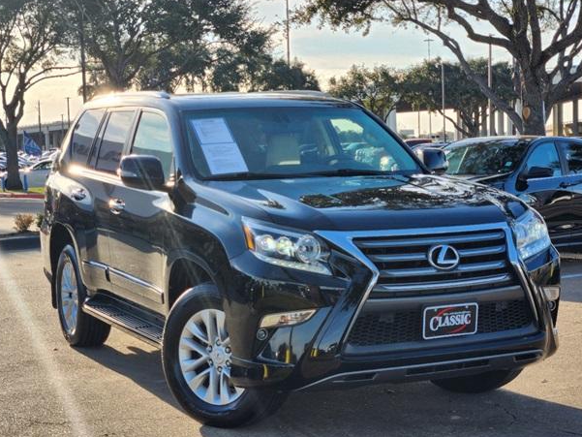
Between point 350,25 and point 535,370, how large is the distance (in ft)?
59.7

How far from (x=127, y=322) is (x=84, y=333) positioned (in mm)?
1194

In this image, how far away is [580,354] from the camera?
6.79m

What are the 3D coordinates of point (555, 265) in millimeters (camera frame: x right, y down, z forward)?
(1489, 267, 5195)

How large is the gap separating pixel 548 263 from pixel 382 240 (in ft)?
3.62

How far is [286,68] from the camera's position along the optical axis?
58527 mm

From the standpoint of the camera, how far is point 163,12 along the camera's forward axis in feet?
101

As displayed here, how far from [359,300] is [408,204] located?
0.72 metres

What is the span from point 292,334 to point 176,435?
103 cm

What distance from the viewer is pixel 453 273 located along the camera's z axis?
4690 millimetres

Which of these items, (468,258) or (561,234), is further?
(561,234)

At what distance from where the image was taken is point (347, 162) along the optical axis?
6.05 m

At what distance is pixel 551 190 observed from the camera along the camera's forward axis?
11448 mm

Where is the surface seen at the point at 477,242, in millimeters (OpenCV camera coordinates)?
(979, 127, 4835)

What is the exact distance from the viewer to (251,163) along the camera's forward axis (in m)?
5.71

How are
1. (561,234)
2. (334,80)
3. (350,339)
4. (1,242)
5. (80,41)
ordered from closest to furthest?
(350,339) → (561,234) → (1,242) → (80,41) → (334,80)

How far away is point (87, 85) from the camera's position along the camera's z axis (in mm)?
41767

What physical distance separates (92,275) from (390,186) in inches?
98.8

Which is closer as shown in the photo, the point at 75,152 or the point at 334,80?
the point at 75,152

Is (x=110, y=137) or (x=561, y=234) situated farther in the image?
(x=561, y=234)

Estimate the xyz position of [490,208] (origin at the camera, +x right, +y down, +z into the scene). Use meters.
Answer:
(1.09, -0.05, 5.03)

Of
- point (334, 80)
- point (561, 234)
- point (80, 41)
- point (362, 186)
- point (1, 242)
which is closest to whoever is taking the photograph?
point (362, 186)

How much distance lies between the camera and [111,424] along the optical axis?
5.29m
